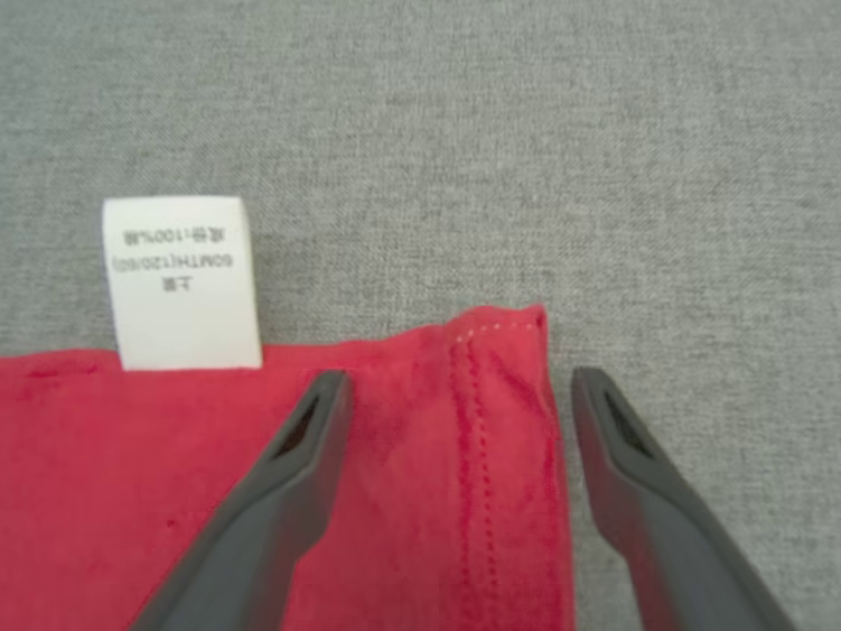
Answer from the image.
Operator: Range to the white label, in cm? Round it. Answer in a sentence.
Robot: It's about 10 cm away.
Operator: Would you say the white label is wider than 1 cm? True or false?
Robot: true
